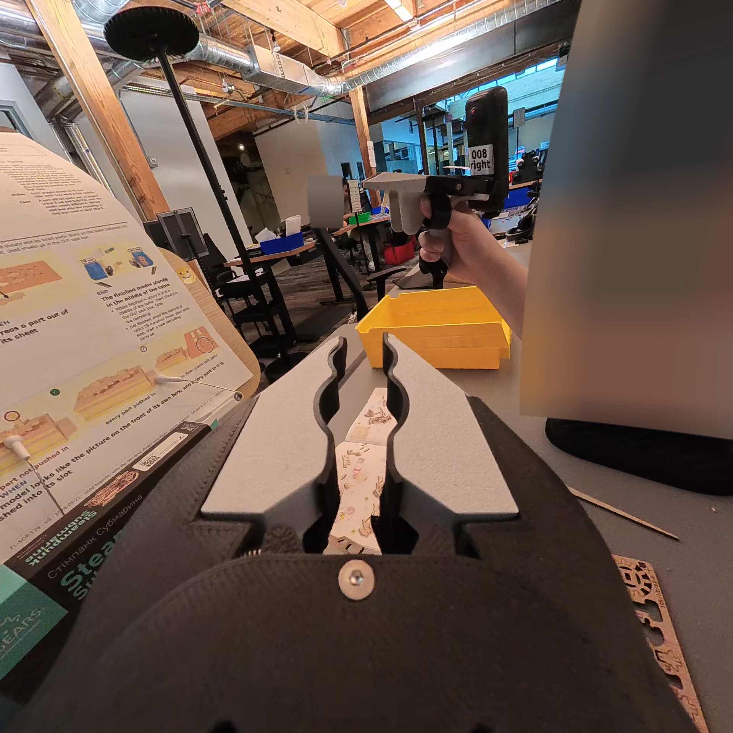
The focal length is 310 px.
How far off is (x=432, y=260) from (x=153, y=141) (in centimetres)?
576.0

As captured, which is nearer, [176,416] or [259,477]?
[259,477]

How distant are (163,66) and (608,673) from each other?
7.733ft

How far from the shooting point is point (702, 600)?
0.800 feet

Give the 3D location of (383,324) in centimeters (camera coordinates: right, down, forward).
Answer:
(4.4, -10.5, 77.1)

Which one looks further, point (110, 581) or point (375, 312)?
point (375, 312)

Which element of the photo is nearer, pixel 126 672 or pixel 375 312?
pixel 126 672

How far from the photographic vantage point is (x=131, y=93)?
4.010m

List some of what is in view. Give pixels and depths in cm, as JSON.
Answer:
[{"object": "table", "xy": [635, 527], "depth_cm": 29.8}]

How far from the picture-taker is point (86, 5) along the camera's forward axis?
2.224 metres

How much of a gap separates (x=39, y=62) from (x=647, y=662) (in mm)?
4872

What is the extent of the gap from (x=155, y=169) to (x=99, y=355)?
550.5 centimetres

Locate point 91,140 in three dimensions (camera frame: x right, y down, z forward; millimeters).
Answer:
(-3185, -2619, 3566)

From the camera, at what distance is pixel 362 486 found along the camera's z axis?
0.407m

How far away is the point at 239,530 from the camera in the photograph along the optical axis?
6.1 centimetres

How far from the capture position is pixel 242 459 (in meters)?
0.076

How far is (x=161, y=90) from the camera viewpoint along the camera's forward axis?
4.115 m

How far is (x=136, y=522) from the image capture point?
0.205 ft
